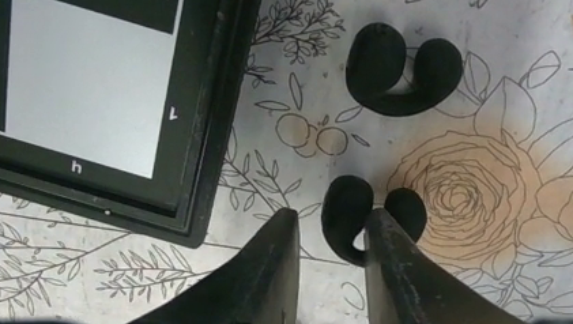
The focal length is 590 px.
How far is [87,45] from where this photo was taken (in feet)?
0.428

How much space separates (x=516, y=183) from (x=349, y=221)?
45 millimetres

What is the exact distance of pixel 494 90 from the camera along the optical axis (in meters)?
0.141

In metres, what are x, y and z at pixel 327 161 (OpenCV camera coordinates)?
(0.011, 0.000, 0.157)

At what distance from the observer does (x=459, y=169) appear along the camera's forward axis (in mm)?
152

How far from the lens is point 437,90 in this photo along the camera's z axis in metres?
0.136

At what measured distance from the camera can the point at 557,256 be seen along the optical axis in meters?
0.158

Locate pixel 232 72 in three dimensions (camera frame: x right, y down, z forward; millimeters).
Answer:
(-11, -19, 128)

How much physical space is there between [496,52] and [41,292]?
15.3 cm

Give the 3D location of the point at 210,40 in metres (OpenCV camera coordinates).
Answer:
(-0.016, -0.026, 0.125)

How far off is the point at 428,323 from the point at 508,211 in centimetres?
9.0

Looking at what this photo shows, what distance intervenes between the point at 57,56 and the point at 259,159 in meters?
0.055

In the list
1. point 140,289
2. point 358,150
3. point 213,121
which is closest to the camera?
point 213,121

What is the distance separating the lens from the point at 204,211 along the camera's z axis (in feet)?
0.468

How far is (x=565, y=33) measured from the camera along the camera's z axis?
0.436 feet

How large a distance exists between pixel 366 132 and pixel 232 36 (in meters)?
0.047

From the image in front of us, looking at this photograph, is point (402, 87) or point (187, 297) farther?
point (402, 87)

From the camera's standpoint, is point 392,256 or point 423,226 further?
point 423,226

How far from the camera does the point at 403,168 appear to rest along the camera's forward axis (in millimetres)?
154

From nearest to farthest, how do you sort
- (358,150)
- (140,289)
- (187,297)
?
(187,297)
(358,150)
(140,289)

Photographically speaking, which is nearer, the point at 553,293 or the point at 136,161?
the point at 136,161

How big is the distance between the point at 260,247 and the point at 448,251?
70 mm

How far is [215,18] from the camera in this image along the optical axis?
123mm
